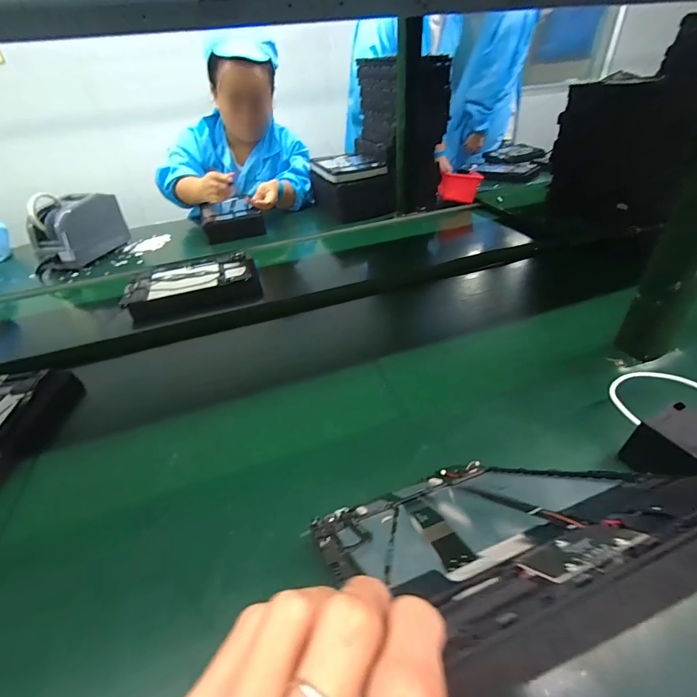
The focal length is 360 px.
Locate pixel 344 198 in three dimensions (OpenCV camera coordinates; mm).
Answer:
(-10, -402, 951)

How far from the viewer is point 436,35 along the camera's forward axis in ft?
4.02

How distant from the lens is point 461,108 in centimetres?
182.6

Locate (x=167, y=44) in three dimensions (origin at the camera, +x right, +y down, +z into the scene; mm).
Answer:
(-982, -1645, 1928)

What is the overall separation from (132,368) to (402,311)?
0.85m

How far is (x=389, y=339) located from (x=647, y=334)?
0.86m

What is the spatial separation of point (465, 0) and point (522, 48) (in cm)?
121.1

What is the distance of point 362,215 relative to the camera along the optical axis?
0.99 meters

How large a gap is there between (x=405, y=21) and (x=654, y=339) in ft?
2.58

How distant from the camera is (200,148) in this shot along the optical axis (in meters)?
1.05

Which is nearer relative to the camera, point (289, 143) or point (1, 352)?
point (289, 143)

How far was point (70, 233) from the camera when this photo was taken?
2.769 feet

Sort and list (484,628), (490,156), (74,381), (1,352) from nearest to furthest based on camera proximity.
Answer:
(484,628)
(74,381)
(1,352)
(490,156)

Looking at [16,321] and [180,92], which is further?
[180,92]

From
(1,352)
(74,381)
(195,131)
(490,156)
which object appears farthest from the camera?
(490,156)

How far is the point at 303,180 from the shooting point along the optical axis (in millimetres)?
1098

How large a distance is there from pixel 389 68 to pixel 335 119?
4.815 feet

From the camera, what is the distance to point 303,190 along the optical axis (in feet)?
3.61

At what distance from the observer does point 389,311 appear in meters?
1.24

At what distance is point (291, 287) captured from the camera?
138.9cm

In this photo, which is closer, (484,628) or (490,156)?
(484,628)

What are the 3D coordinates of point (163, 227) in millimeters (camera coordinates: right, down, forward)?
(-548, -358, 1055)

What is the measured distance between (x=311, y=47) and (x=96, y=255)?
1753 millimetres
